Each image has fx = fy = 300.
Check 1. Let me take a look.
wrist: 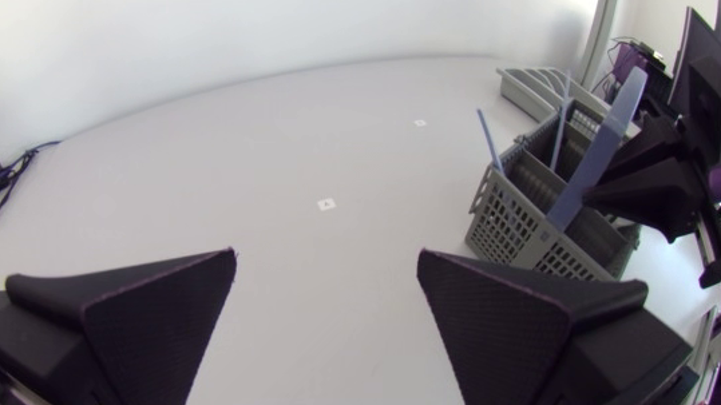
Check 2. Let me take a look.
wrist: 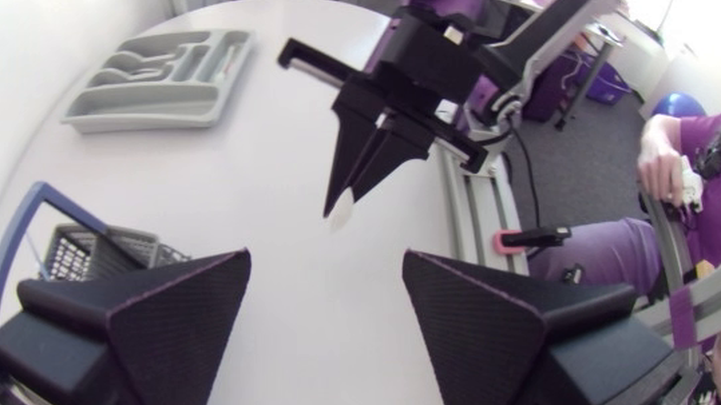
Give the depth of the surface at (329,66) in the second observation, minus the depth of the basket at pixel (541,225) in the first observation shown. -36 mm
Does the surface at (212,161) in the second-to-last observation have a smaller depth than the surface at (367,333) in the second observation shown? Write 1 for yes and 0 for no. 0
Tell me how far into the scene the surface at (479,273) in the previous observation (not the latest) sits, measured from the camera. 73 mm
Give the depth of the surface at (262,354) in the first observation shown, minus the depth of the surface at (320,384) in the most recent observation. -45 mm
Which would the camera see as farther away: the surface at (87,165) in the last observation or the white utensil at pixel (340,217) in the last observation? the surface at (87,165) in the last observation
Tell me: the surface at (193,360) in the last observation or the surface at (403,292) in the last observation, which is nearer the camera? the surface at (193,360) in the last observation
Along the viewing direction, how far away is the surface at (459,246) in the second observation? 334 mm
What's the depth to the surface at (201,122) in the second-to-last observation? 447 mm
